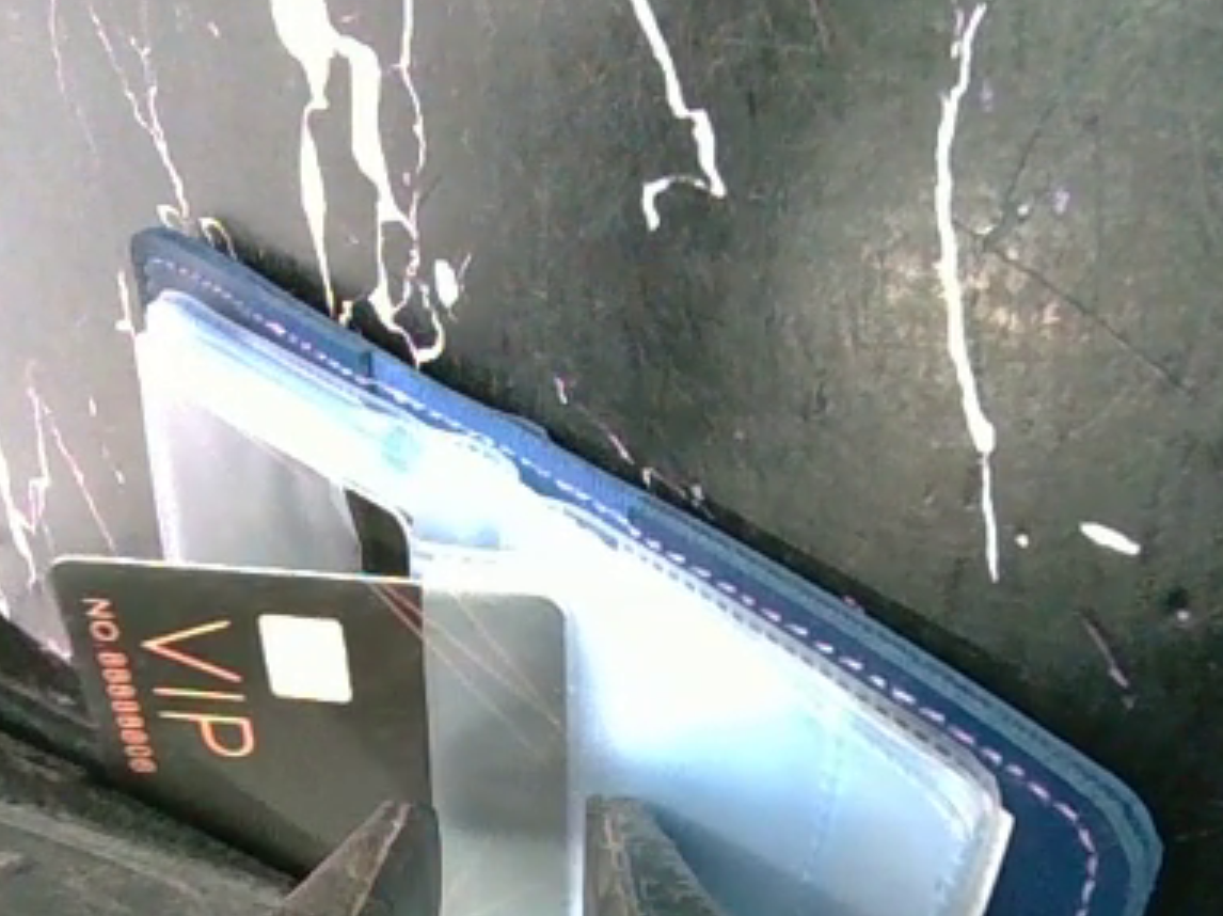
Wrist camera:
Looking at the picture, what's the actual width of the dark VIP card near <248, 670>? 3.7 cm
